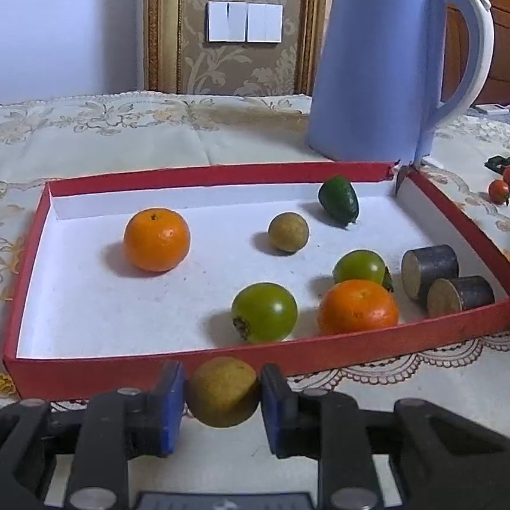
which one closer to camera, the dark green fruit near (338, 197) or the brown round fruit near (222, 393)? The brown round fruit
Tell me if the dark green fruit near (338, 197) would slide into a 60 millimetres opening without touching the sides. Yes
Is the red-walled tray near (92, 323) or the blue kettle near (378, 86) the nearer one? The red-walled tray
